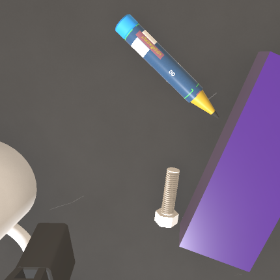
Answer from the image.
how much distance between gripper fingers and the marker
Answer: 13.8 cm
how much distance between gripper fingers and the block seen at column 259, row 159
Answer: 11.4 cm
how much distance between gripper fingers and the bolt seen at column 168, row 199
Answer: 13.4 cm
